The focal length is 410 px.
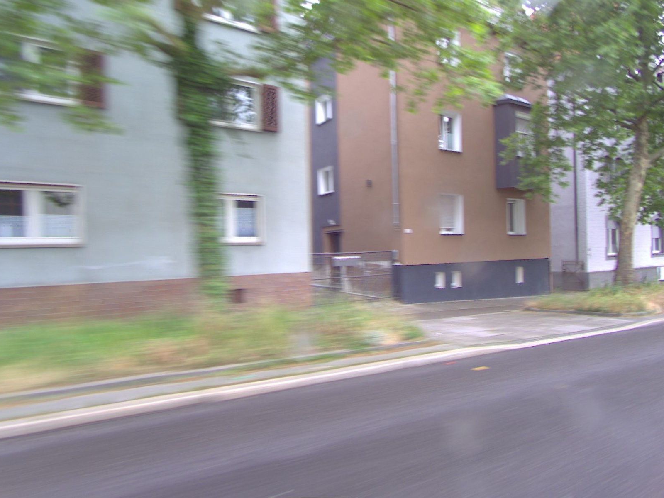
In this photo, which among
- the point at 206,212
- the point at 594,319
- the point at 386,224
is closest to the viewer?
the point at 206,212

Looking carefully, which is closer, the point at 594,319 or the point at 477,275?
the point at 594,319

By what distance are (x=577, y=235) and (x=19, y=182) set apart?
24249 millimetres

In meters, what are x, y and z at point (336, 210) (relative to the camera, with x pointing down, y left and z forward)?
(-1.62, -0.20, 18.00)

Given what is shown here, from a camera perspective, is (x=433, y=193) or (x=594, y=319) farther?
(x=433, y=193)

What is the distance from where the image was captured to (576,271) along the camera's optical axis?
73.8 ft

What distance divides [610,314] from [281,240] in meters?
8.74

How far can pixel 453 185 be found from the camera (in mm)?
16415

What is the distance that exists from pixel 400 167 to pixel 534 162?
4315mm

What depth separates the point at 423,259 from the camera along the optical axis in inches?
604

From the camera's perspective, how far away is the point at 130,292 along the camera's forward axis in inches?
389

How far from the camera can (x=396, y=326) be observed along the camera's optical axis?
21.3 feet

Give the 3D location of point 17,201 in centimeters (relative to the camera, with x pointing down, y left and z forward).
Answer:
(-134, 920, 1149)

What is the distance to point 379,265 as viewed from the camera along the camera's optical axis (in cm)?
1565

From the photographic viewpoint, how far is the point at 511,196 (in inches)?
750

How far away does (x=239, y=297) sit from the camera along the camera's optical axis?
11553 mm

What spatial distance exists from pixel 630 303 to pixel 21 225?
14.8 meters

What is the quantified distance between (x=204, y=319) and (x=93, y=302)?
5337 millimetres

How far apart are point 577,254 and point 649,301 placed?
1225cm

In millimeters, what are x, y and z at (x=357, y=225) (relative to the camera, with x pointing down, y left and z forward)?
(-935, -1029, 16886)

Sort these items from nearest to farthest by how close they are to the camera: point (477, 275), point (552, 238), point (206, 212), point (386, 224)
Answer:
1. point (206, 212)
2. point (386, 224)
3. point (477, 275)
4. point (552, 238)

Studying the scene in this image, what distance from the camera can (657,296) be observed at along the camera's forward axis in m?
11.5

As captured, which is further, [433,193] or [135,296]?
[433,193]
